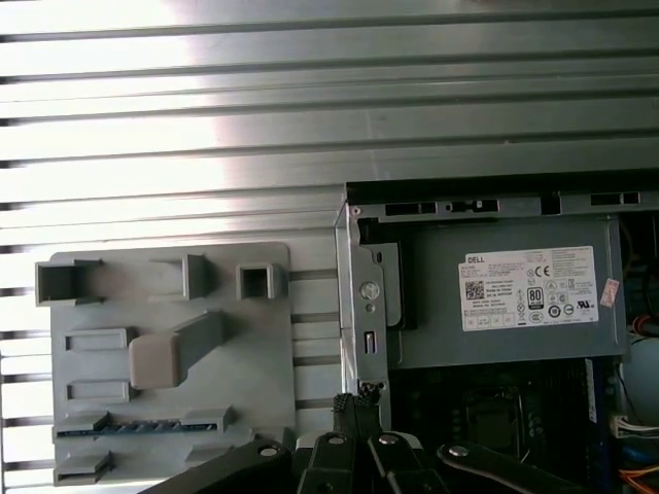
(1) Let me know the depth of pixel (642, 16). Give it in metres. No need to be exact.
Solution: Approx. 0.39 m
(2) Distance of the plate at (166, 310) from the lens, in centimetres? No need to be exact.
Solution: Approx. 37 cm
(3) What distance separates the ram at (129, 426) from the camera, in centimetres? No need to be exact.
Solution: Approx. 36 cm
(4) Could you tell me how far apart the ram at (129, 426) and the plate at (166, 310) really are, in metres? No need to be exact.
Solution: Approx. 0.11 m
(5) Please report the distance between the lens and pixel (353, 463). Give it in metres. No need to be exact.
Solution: Approx. 0.10 m
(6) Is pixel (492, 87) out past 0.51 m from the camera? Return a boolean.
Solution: False
